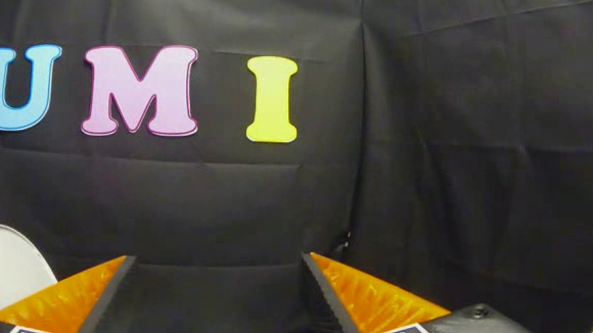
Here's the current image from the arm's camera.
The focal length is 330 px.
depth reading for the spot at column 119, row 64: 88.5 centimeters
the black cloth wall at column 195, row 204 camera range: 103.0 centimeters
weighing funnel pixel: can't see any weighing funnel
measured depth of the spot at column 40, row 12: 73.9 centimeters
